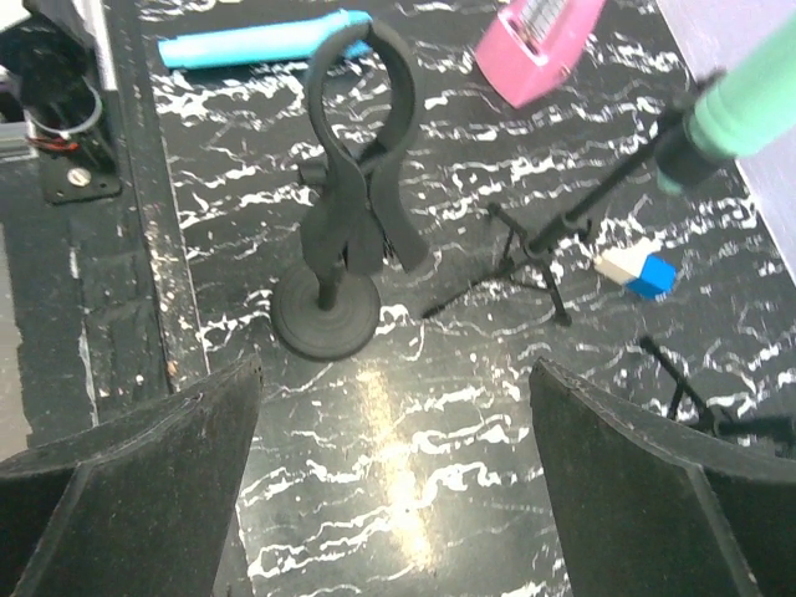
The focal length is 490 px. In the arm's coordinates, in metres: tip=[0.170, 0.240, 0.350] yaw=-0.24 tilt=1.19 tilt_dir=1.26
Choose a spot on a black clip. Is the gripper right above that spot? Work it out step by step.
Black clip: at (357, 224)
Where the gripper would land: (333, 434)
Error right in the image ≈ -0.010 m (measured parallel to the ground, though from here the point appears right of the landing spot)
Error up in the image ≈ 0.067 m
Image right, in the arm's axes = (cos(yaw), sin(yaw)) = (cos(-0.24), sin(-0.24)) = (0.971, -0.238)
Image up, in the arm's axes = (-sin(yaw), cos(yaw)) = (0.238, 0.971)
Move = error right * image right + error up * image up = -0.010 * (0.971, -0.238) + 0.067 * (0.238, 0.971) = (0.006, 0.067) m
Target = tip + move = (0.170, 0.240) + (0.006, 0.067) = (0.176, 0.307) m
Length of the move = sqrt(0.006^2 + 0.067^2) = 0.067 m
Lined up (within 0.02 m)? 0.067 >= 0.02, so no
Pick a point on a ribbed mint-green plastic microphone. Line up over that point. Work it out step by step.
Ribbed mint-green plastic microphone: at (748, 108)
Where the gripper would land: (333, 434)
Error right in the image ≈ 0.136 m
Error up in the image ≈ 0.104 m
Image right, in the arm's axes = (cos(yaw), sin(yaw)) = (cos(-0.24), sin(-0.24)) = (0.971, -0.238)
Image up, in the arm's axes = (-sin(yaw), cos(yaw)) = (0.238, 0.971)
Move = error right * image right + error up * image up = 0.136 * (0.971, -0.238) + 0.104 * (0.238, 0.971) = (0.157, 0.069) m
Target = tip + move = (0.170, 0.240) + (0.157, 0.069) = (0.327, 0.309) m
Length of the move = sqrt(0.157^2 + 0.069^2) = 0.171 m
Lined up before moving (within 0.02 m)? 0.171 >= 0.02, so no
